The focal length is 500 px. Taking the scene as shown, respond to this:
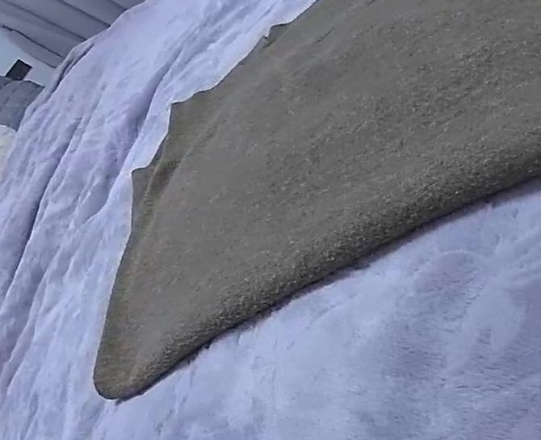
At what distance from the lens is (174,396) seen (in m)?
0.26

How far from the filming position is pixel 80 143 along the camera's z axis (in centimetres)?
92.3

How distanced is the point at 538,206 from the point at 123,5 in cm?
219.7

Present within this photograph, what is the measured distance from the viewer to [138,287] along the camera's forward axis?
369 millimetres

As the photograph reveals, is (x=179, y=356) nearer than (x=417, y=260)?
No

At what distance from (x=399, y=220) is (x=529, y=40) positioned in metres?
0.10

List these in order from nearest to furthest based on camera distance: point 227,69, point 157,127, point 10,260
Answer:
point 227,69
point 157,127
point 10,260

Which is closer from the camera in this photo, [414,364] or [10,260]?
[414,364]

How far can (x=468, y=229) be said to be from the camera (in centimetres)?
15.6

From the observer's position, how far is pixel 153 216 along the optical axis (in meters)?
0.41

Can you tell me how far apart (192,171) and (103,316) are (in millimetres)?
162

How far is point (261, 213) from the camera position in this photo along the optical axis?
26.0cm

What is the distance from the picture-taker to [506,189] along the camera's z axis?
0.15 meters

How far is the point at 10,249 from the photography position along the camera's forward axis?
2.918 feet

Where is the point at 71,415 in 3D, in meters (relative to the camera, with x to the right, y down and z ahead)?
(-0.184, 0.162, 0.395)

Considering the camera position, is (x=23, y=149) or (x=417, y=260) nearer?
(x=417, y=260)

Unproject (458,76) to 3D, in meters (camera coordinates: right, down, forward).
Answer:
(0.074, -0.064, 0.193)

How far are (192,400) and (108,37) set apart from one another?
1.54 metres

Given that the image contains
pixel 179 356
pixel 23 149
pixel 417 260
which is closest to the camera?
pixel 417 260

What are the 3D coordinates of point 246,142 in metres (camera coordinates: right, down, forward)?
(-0.016, -0.051, 0.319)

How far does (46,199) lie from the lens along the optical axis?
97.1cm

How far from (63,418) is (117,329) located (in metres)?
0.14

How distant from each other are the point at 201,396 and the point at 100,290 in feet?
0.92
